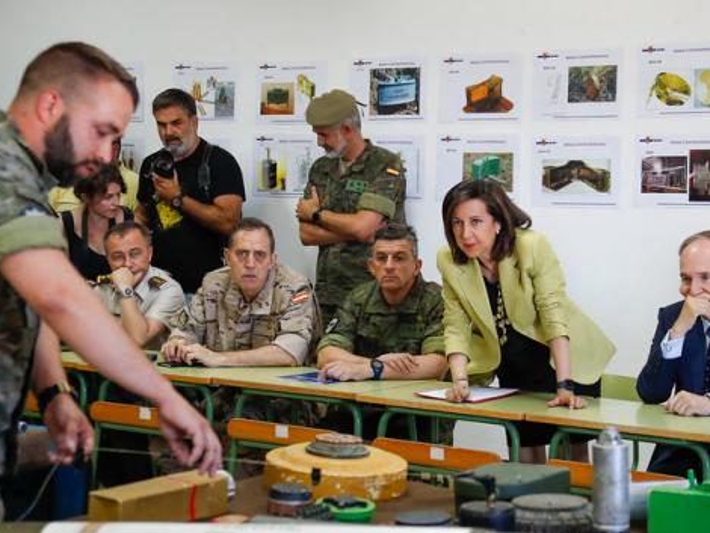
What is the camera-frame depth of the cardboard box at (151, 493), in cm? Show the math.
Opposite edges: (88, 494), (233, 494)
Real size parallel to the image plane ≈ 26.8 cm
Size in the image = 233 - 88 = 145 px
Focal length ≈ 1310 px
Distance = focal length × real size / size in the image = 1310 × 26.8 / 145 = 242.1 cm
